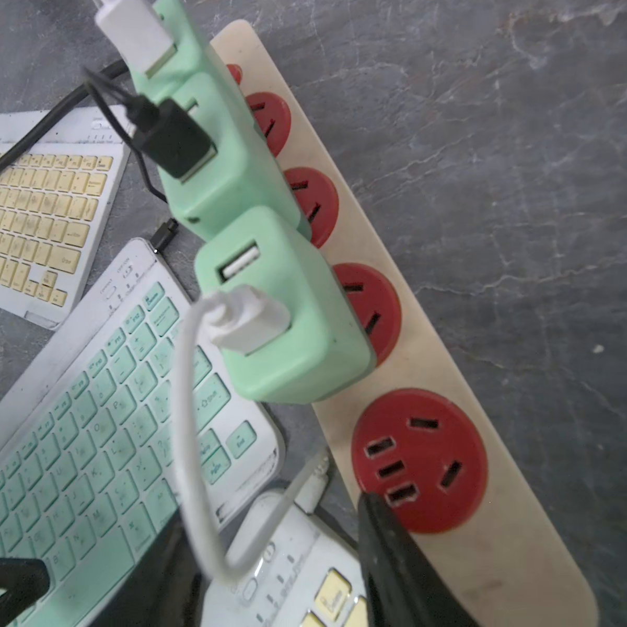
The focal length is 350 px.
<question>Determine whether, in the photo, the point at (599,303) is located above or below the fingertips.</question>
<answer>above</answer>
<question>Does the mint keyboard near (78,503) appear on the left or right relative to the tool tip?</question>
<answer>left</answer>
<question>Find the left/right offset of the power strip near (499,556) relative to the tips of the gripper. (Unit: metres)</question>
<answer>right: 0.055 metres</answer>
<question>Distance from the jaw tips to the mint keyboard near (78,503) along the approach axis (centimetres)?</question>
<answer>5.8 centimetres</answer>
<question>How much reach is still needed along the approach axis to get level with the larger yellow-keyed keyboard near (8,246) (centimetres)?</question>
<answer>19.5 centimetres</answer>
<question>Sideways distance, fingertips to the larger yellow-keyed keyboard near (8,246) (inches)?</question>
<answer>left: 8.3 inches</answer>
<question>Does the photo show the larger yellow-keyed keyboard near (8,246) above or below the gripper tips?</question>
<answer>above</answer>
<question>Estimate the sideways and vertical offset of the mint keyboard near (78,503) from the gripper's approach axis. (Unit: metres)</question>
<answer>left: 0.107 metres, then down: 0.077 metres</answer>
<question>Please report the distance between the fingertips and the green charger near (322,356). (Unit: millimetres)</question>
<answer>49 millimetres</answer>
